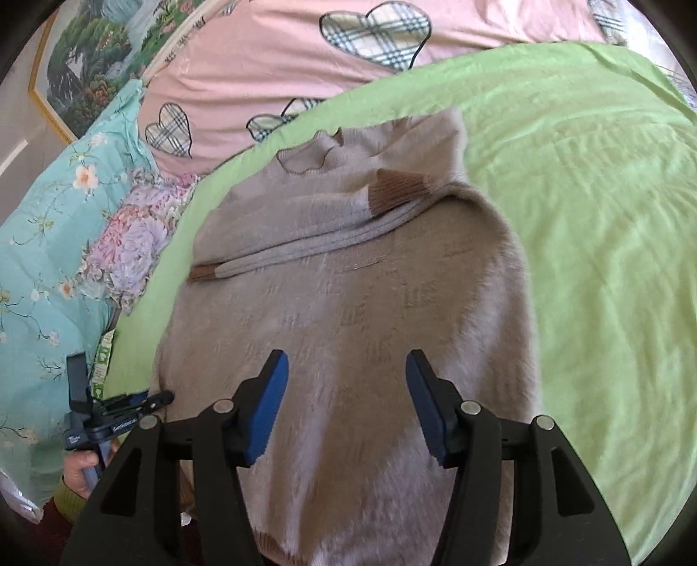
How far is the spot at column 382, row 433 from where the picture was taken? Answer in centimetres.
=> About 14.5 centimetres.
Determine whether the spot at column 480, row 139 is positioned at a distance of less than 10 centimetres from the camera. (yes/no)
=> No.
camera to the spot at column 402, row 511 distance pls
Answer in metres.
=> About 0.101 metres.
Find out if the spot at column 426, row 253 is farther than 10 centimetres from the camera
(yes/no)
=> Yes.
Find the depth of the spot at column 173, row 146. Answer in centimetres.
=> 56.9 centimetres or so.
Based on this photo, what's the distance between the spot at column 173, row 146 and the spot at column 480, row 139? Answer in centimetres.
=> They're about 75.9 centimetres apart.
